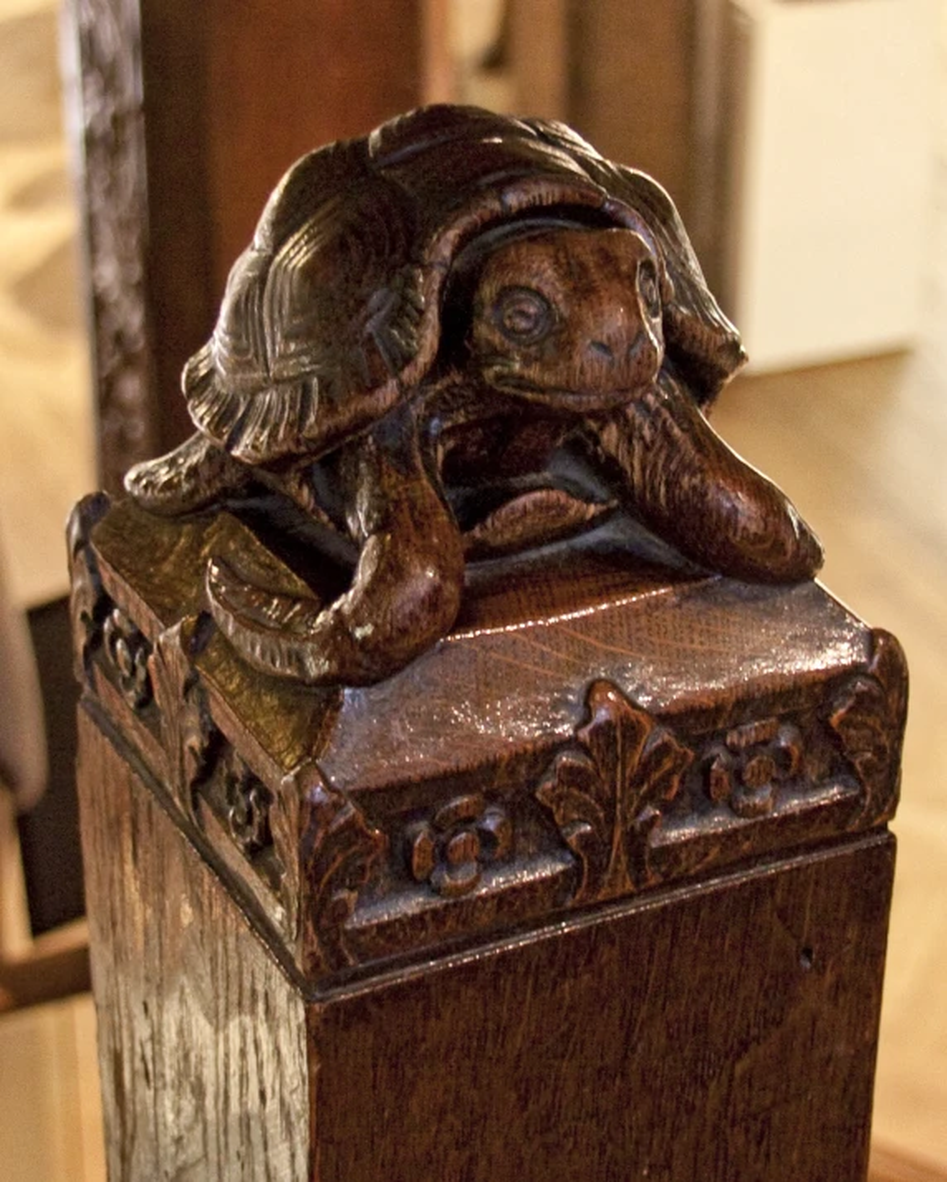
distance from pixel column 777, row 560 to the carved wooden newel post at column 475, row 712 is roughly 80 millimeters
The distance from the camera to the carved wooden newel post at column 475, row 712 comes out to 617 millimeters.
The distance from the camera to pixel column 686, row 477 comes out to 645 millimeters.
From the lens, pixel column 494, row 922 is about 628 millimeters away.
The real-world distance between pixel column 509, row 681 and pixel column 686, row 477 is approximately 62 millimeters.
In camera coordinates, pixel column 777, row 560 has a depth of 649 millimeters.
Relative to the camera, pixel column 509, row 681 sits at a depth of 623 millimeters.
